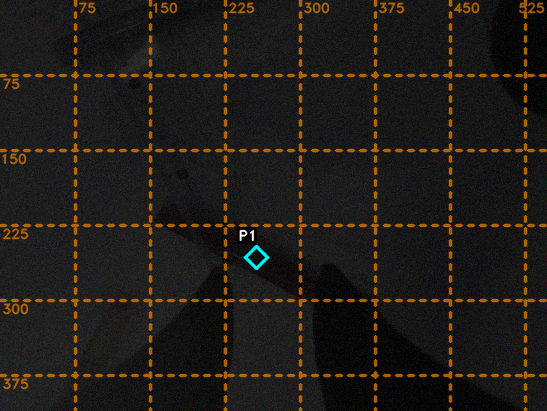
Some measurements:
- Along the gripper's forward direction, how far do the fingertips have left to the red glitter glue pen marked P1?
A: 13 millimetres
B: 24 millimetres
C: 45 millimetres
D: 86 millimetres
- D
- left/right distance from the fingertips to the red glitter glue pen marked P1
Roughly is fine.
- left: 6 millimetres
